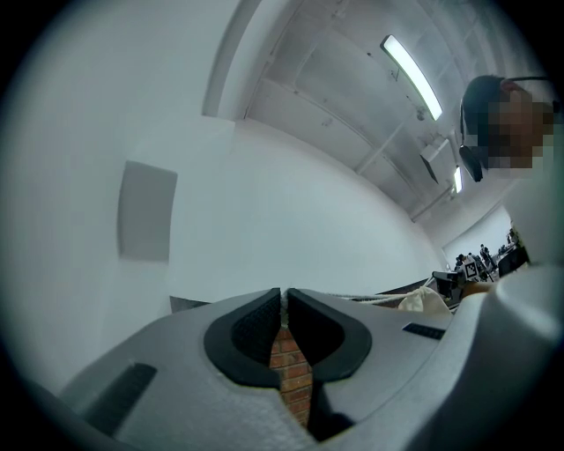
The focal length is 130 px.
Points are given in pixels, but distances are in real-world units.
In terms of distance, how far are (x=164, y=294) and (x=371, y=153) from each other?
7.508ft

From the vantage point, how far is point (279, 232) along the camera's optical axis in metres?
0.552

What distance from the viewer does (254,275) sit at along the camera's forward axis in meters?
0.408

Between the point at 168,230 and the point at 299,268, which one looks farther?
the point at 299,268

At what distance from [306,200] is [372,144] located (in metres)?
1.562

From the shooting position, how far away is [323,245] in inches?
24.46

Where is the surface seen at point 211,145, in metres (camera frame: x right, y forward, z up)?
(-0.265, 0.435, 0.297)

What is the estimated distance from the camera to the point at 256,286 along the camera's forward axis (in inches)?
15.39

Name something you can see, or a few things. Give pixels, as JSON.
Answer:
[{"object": "bag", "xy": [420, 299]}, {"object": "cord", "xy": [391, 298]}]

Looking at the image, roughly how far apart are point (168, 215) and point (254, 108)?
1.465 m

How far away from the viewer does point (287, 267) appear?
0.476m

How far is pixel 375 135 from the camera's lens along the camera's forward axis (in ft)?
4.772

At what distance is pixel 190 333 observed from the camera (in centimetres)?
4.3

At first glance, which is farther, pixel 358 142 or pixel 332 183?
pixel 358 142

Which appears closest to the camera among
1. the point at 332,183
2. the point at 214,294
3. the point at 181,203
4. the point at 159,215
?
the point at 159,215

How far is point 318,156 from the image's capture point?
4.421 feet

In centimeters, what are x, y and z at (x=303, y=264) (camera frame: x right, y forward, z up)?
(9.3, 51.1, -16.5)

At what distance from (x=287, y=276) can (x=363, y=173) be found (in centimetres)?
206.2
